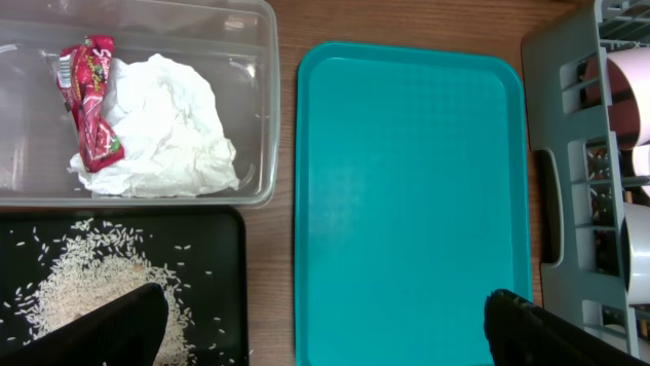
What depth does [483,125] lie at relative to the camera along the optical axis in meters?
0.446

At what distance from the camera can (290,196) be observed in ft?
1.290

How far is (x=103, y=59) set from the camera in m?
0.326

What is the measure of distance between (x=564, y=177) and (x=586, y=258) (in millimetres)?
101

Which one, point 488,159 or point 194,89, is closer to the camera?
point 194,89

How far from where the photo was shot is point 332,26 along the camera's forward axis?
422 millimetres

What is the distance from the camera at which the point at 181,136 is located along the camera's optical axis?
1.141ft

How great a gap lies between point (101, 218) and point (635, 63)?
1.948 ft

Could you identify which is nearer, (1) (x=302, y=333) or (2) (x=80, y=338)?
(2) (x=80, y=338)

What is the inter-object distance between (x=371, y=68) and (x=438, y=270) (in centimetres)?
27.0

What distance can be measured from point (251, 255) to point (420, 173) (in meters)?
0.230

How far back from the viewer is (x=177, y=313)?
35.7 cm

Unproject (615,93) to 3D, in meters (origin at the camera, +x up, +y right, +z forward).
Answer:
(0.099, 0.320, 0.361)

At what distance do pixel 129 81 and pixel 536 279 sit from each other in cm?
55.1

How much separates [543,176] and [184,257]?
0.474 meters

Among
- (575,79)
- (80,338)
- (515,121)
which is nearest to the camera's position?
(80,338)

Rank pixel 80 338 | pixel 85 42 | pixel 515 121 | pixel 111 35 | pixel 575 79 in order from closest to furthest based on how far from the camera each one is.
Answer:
1. pixel 80 338
2. pixel 85 42
3. pixel 111 35
4. pixel 575 79
5. pixel 515 121

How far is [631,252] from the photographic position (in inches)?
13.18

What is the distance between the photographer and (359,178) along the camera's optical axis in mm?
409

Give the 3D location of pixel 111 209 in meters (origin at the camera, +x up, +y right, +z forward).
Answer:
(-0.028, -0.227, 0.353)

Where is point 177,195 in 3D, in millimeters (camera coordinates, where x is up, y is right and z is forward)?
(-13, -150, 339)

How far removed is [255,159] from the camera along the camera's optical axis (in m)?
0.385
